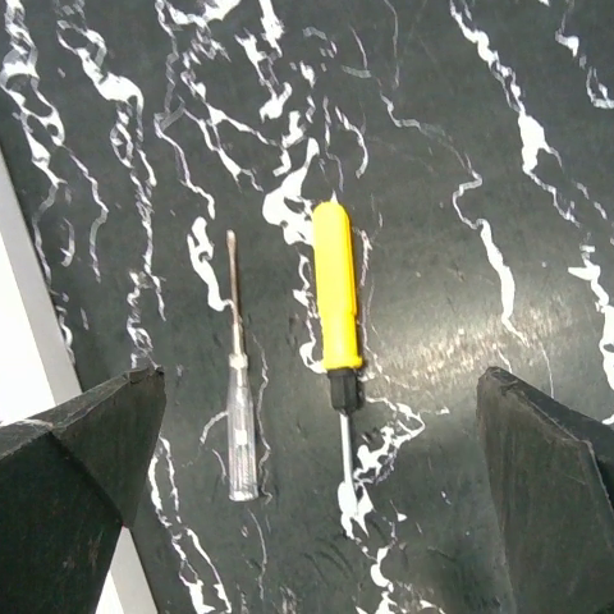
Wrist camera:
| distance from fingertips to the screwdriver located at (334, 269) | 12.2 centimetres |
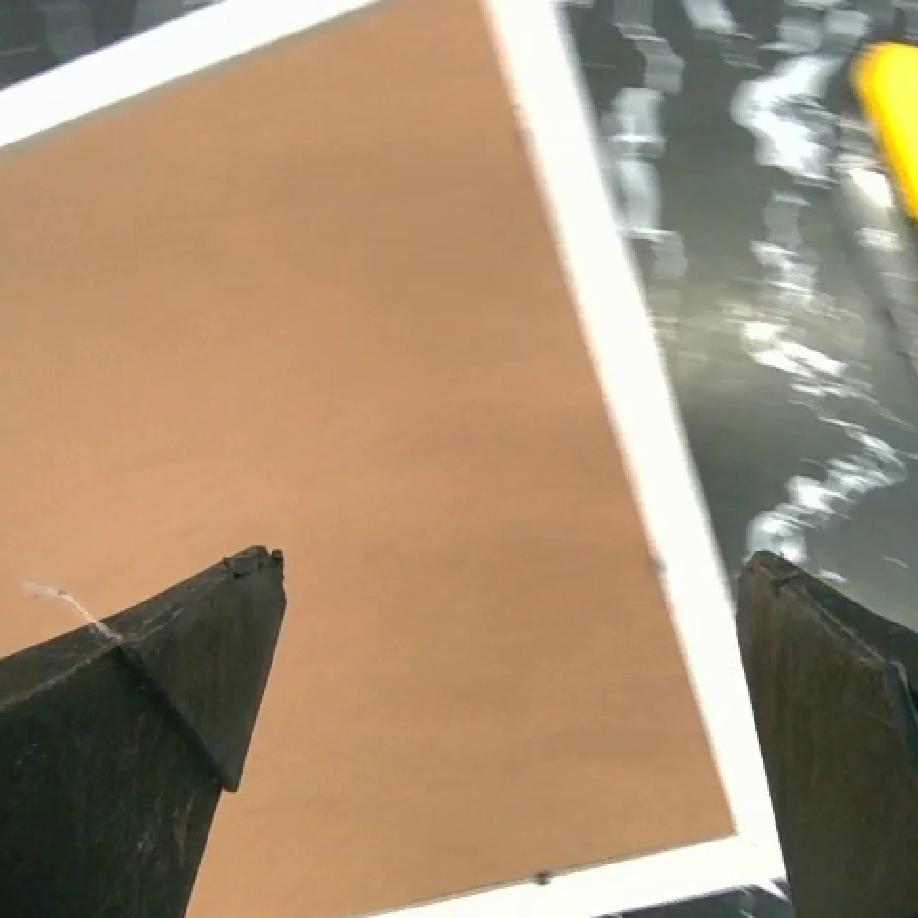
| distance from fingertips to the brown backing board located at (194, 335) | 20.6 centimetres |
